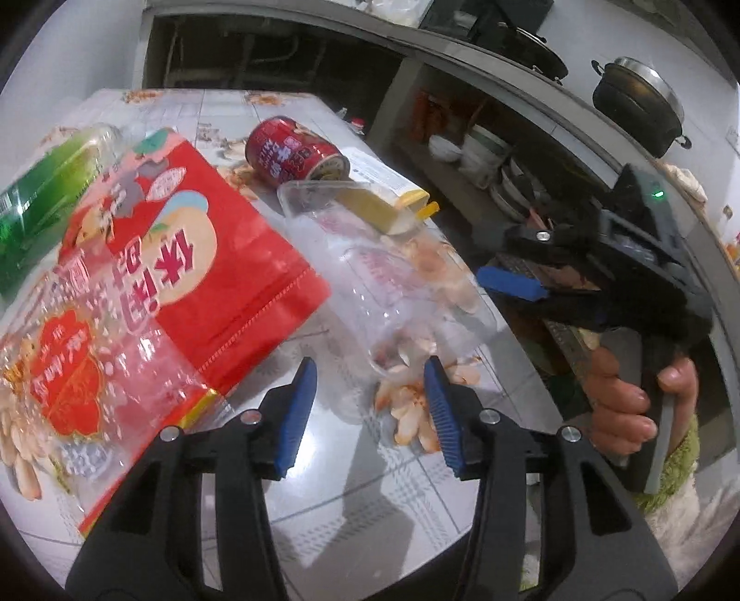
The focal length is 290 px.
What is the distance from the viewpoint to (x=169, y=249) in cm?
11.2

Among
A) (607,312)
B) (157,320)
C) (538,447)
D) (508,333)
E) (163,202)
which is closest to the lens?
(538,447)

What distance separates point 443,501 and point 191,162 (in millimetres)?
255

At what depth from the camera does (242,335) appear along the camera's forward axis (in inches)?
4.43

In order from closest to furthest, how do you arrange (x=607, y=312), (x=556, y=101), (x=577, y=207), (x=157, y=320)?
(x=157, y=320), (x=607, y=312), (x=556, y=101), (x=577, y=207)

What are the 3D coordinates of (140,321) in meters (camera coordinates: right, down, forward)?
(-0.104, 0.012, 0.097)

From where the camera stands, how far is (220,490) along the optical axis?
0.154 ft

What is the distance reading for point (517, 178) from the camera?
685 mm

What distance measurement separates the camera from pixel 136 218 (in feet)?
0.380

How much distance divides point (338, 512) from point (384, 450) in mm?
45

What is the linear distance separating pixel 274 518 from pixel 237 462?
79 mm

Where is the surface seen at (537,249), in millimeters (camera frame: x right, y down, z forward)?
(82, -23, 123)

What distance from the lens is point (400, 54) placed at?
0.849 m

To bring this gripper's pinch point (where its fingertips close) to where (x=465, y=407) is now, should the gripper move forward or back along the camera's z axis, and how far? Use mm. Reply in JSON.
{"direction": "back", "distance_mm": 47}

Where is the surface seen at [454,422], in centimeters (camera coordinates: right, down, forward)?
(2.5, 3.9, 7.7)

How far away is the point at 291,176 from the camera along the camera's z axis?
212mm

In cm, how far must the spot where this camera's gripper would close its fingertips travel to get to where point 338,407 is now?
4.0

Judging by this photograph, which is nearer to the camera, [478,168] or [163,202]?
[163,202]

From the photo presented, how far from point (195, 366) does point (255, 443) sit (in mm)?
54

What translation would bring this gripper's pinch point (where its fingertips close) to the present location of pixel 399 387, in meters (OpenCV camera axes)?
(0.018, 0.024, 0.044)

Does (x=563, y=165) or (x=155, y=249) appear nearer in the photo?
(x=155, y=249)

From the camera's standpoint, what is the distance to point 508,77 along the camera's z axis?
470 mm

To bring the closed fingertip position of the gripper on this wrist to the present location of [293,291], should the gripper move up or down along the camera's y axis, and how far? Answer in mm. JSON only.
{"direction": "up", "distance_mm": 36}

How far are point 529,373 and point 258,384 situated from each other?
0.745 feet

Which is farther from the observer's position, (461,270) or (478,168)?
(478,168)

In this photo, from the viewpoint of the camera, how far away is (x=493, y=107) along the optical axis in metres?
0.954

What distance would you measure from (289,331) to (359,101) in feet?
5.160
